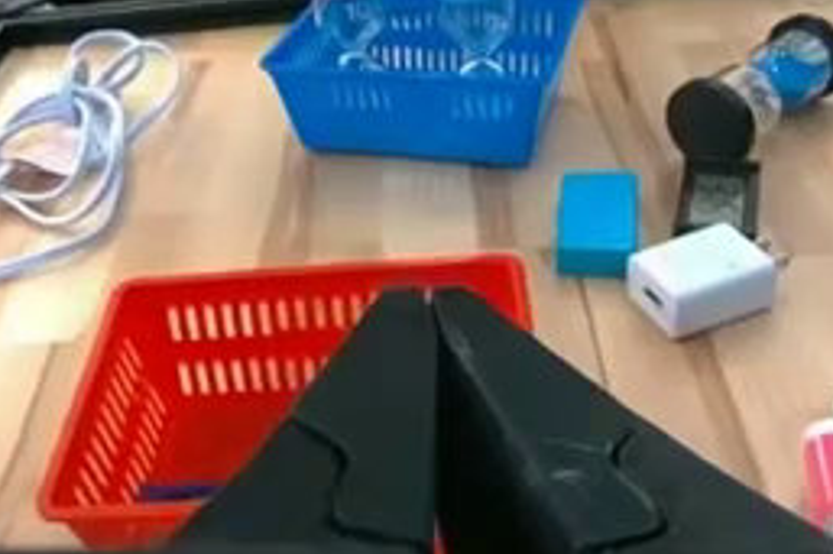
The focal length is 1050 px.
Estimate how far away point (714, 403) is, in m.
0.386
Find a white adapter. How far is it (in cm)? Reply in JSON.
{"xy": [701, 280], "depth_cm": 41.3}
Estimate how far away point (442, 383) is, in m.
0.085
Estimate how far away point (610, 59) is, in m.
0.627
